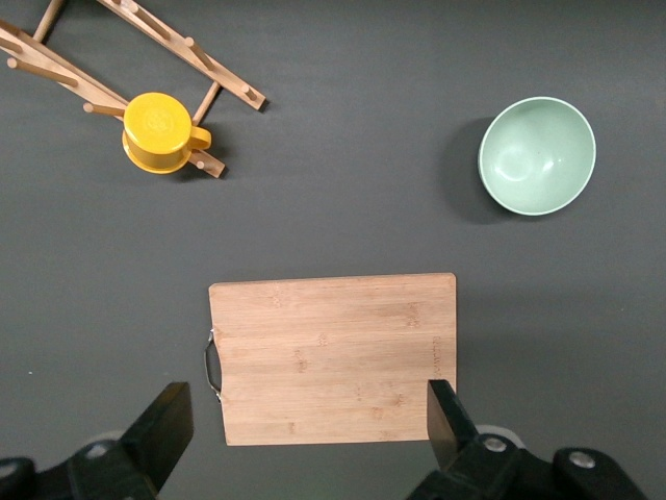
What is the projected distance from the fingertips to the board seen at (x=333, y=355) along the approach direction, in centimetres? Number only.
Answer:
38.0
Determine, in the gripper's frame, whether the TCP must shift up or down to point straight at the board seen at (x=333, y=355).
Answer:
down
